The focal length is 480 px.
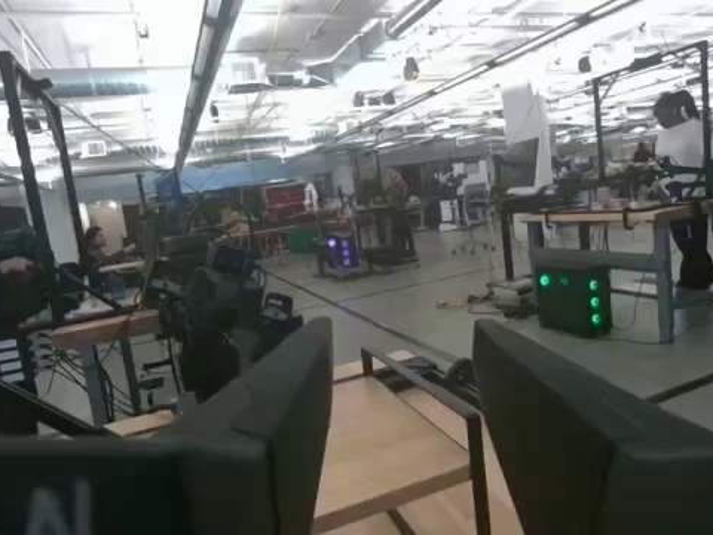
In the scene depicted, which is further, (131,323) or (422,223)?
(422,223)

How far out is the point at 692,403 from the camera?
2.022m

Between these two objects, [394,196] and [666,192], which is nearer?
[666,192]

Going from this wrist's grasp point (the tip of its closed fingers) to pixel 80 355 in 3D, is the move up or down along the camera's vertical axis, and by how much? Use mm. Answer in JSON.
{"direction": "down", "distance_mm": 320}

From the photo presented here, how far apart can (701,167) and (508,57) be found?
78.82 inches

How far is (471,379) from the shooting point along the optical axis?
30.95 inches

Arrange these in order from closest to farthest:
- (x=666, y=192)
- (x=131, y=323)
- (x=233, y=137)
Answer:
(x=131, y=323)
(x=666, y=192)
(x=233, y=137)

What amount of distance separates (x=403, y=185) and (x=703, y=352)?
8.954 feet

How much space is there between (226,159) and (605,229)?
3.170 metres

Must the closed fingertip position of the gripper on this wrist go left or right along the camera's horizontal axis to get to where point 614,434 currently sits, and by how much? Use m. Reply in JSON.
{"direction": "right", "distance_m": 0.024}

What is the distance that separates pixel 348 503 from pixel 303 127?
4.524 metres

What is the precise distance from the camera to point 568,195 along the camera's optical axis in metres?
3.255

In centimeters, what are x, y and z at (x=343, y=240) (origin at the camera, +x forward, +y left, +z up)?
(461.5, 12.4, 26.4)

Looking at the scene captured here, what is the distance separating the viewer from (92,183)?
397.2 cm

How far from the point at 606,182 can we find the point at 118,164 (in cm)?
376.7

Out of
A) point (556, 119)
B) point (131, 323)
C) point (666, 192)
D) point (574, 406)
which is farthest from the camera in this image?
point (556, 119)

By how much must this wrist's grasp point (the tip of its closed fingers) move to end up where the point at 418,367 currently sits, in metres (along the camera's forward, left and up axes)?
(0.738, -0.100, -0.158)

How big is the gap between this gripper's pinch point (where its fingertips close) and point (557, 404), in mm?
44

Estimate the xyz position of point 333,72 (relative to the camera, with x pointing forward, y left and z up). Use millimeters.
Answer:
(4447, 216, 1819)

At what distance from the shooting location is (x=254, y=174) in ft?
14.662

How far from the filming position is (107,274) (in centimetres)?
233.3

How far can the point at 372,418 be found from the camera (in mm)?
410

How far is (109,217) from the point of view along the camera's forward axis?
385.7 cm

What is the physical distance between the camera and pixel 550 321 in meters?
3.128

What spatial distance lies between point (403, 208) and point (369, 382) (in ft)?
13.474

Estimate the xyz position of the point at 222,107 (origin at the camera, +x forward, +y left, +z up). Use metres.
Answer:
(4.351, 1.233, 1.462)

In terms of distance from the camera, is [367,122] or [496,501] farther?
[367,122]
